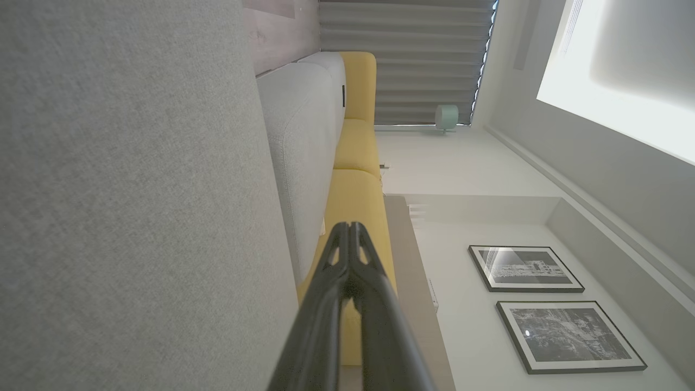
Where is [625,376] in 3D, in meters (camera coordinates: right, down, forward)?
(1.373, 0.839, 1.204)

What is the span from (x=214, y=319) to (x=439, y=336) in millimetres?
1125

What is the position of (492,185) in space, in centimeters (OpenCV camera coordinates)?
(126.1, -18.4, 228.7)

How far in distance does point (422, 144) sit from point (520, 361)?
93.99 inches

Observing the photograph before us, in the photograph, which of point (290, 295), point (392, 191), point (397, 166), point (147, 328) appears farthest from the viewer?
point (397, 166)

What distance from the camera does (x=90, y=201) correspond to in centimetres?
12.1

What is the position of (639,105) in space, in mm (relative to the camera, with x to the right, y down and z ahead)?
(1994, -692, 1687)

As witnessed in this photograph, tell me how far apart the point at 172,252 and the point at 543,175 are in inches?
119.43

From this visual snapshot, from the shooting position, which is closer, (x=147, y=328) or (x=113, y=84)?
(x=113, y=84)

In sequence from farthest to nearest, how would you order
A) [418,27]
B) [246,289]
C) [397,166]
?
1. [418,27]
2. [397,166]
3. [246,289]

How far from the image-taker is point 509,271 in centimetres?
177.3

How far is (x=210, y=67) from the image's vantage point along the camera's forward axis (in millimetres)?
220

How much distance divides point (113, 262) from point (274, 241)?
257mm

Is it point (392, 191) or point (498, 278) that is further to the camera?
point (392, 191)

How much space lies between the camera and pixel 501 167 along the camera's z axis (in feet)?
8.55

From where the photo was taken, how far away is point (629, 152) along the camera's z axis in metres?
1.79

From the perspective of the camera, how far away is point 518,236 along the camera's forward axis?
2.14m

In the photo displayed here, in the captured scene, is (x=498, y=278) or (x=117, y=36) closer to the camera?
(x=117, y=36)

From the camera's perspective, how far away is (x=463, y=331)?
1.43 m

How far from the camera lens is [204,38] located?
8.32 inches

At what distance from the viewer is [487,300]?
160.3 cm

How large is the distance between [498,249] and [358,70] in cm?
210.2

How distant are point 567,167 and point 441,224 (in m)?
1.30
